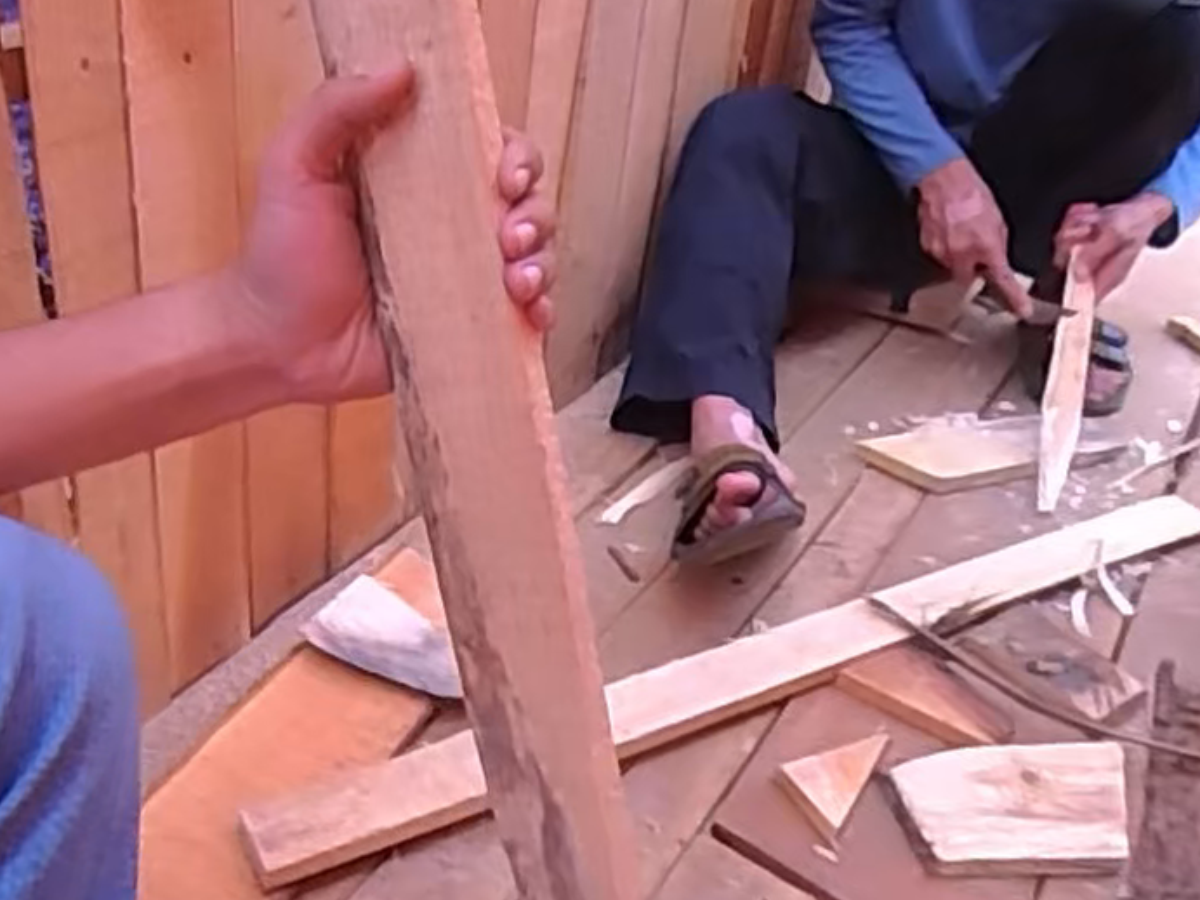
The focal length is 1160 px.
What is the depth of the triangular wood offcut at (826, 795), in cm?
83.7
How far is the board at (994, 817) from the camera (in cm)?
81.6
